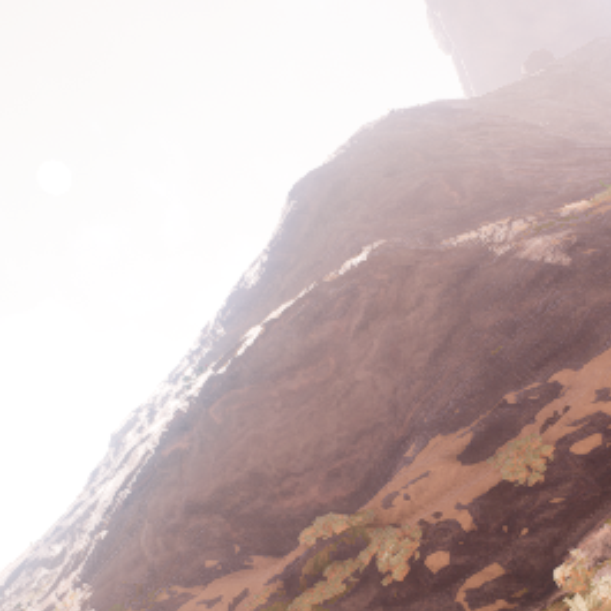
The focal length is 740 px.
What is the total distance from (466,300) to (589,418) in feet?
28.8

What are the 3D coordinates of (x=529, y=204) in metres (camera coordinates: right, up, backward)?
(8.89, 3.76, -30.34)

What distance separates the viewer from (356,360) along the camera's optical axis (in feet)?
72.6

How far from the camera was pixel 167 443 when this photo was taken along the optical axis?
2429cm

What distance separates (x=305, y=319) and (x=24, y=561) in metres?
24.0

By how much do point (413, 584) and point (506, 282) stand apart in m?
10.2

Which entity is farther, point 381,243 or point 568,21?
point 568,21

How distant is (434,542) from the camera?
12.0m

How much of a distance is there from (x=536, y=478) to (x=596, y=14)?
83846 millimetres

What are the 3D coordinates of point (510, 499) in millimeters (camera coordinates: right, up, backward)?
(3377, -3205, -11665)

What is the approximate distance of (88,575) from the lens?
22.2 metres

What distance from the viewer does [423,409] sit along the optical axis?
18909mm

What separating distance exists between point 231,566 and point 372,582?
6849mm

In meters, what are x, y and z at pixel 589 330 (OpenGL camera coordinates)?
(6.02, -0.62, -15.68)

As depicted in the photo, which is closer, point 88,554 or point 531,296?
point 531,296

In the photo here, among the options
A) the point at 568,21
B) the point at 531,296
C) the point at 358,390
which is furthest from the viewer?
the point at 568,21

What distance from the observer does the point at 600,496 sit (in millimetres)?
10379

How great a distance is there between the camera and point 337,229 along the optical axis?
36.7 meters

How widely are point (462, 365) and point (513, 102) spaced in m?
42.8

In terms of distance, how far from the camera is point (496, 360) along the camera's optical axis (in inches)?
696

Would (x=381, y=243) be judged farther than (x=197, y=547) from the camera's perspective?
Yes

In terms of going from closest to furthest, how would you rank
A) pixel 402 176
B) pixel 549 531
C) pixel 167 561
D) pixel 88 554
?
pixel 549 531 < pixel 167 561 < pixel 88 554 < pixel 402 176

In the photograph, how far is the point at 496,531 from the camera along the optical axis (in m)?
11.4
